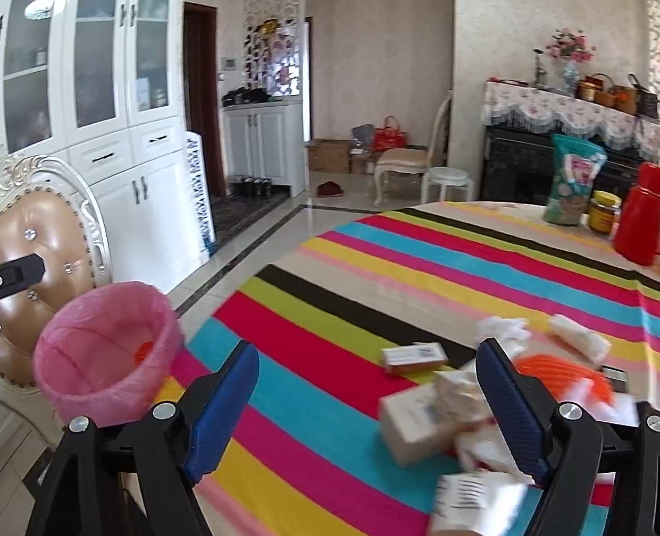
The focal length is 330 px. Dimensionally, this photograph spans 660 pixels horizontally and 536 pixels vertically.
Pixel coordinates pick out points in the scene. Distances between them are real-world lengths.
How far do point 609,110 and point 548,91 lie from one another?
519 mm

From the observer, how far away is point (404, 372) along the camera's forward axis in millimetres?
350

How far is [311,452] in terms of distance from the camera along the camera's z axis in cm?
27.2

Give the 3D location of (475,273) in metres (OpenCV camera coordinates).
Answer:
(0.247, 0.010, 0.524)

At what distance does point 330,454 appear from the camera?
10.62 inches

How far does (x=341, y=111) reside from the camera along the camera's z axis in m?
3.949

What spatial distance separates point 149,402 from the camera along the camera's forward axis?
1.059 feet

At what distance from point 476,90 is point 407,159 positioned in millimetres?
896

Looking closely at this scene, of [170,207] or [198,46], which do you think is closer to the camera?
[170,207]

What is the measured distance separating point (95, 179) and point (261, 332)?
54.92 inches

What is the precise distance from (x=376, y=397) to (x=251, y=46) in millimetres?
3728

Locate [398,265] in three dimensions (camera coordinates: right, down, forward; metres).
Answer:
(0.118, -0.004, 0.559)

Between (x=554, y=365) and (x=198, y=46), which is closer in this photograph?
(x=554, y=365)

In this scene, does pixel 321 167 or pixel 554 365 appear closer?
pixel 554 365

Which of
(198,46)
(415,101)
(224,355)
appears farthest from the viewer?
(415,101)

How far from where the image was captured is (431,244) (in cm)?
62.6

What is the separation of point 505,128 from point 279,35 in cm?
242.6

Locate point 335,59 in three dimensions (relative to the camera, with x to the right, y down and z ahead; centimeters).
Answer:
(-0.1, -267.9, 363.1)

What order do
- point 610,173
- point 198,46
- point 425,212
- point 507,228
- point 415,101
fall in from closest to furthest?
point 507,228 < point 425,212 < point 610,173 < point 198,46 < point 415,101

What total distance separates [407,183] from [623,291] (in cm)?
302.1

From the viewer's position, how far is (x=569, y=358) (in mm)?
332

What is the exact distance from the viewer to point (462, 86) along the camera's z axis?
2199mm

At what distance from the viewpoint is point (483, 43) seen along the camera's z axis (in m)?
1.951
